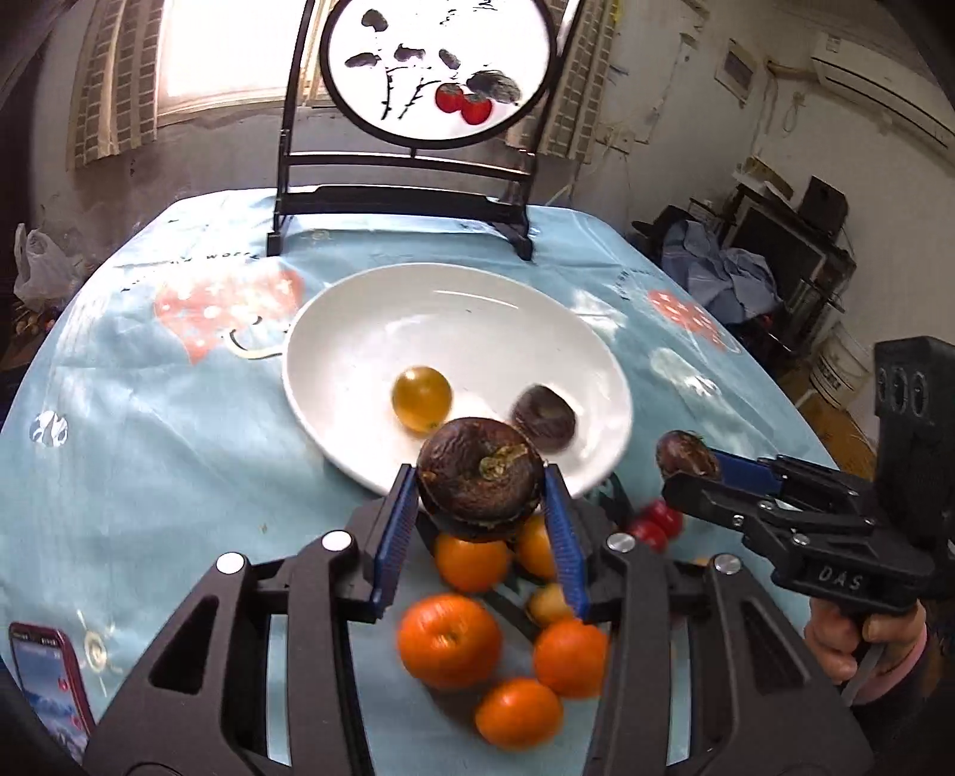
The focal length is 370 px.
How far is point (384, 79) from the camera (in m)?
0.337
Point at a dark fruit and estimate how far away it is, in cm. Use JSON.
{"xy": [478, 470], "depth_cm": 11.0}
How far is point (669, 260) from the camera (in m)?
1.067
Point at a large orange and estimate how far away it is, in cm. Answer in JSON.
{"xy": [449, 640], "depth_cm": 12.0}
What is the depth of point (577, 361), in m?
0.316
